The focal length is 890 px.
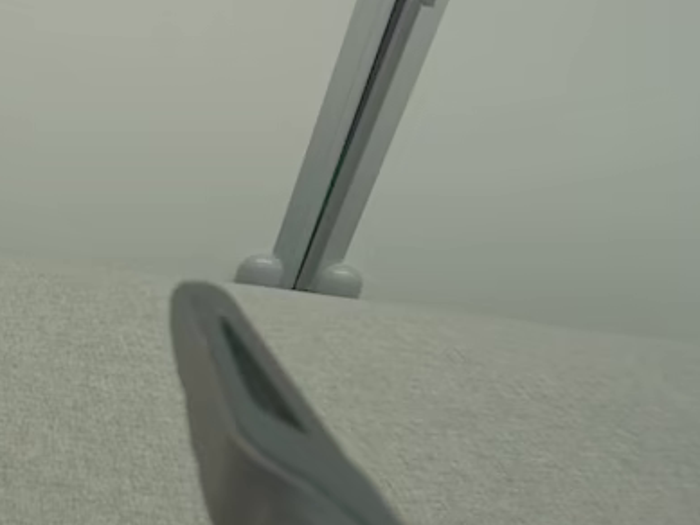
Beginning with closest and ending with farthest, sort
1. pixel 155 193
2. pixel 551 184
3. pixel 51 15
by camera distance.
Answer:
pixel 51 15, pixel 155 193, pixel 551 184

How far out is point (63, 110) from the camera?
2.191 feet

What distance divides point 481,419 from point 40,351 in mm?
186

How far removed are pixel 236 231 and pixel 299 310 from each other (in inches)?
12.65

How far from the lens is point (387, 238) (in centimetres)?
82.3

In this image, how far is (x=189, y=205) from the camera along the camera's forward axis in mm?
746

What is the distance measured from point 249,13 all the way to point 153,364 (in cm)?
38.9

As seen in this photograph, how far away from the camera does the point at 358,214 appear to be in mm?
801

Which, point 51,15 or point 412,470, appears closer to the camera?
point 412,470

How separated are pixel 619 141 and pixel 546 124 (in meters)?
0.066

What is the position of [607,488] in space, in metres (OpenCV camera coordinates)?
(0.093, 0.086, 0.391)

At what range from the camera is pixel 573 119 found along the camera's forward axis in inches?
31.90

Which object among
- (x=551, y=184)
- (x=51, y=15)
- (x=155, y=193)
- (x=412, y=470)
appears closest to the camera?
(x=412, y=470)

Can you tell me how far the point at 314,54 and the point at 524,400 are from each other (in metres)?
0.366

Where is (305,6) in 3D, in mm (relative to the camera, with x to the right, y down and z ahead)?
(-33, -193, 692)

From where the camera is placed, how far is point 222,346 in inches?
3.62

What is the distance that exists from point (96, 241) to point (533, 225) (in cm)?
37.5

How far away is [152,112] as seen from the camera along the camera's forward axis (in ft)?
2.272

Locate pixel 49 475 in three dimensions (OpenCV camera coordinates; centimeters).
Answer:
(-9.6, 7.2, 28.3)

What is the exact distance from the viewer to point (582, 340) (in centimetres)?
53.7

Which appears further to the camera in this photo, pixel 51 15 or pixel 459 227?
pixel 459 227

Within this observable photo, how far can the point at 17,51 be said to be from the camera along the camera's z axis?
0.632m

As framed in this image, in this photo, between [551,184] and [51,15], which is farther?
[551,184]
